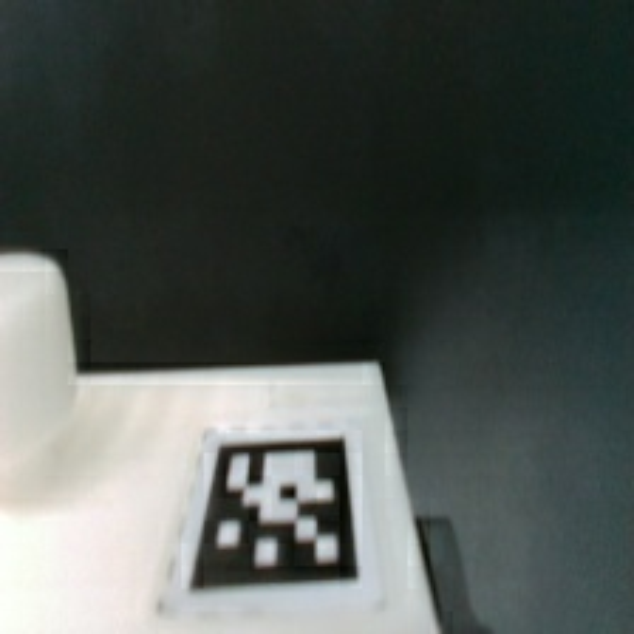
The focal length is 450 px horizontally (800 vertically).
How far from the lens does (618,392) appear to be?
101 mm

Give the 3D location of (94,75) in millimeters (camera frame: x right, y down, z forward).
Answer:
(-46, -27, 89)

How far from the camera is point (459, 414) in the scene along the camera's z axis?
0.333ft

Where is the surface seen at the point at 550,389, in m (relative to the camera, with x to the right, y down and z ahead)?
(0.052, 0.010, 0.100)

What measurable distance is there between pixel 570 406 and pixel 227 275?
7.9cm

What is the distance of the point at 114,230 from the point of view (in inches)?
3.72

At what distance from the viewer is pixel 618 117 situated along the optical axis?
90 mm

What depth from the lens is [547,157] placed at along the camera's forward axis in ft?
0.30

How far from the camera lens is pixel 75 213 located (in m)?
0.09

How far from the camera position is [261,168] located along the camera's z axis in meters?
0.09

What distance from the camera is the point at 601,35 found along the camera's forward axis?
0.09 m

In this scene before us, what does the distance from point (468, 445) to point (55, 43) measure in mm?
101

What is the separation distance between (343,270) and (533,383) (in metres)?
0.05

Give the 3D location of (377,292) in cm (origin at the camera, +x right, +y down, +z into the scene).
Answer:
(1.2, -0.3, 9.7)

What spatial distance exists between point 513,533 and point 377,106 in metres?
0.07

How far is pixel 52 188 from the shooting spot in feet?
0.30

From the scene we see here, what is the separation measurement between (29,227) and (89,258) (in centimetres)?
1.3

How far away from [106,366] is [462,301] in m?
0.08
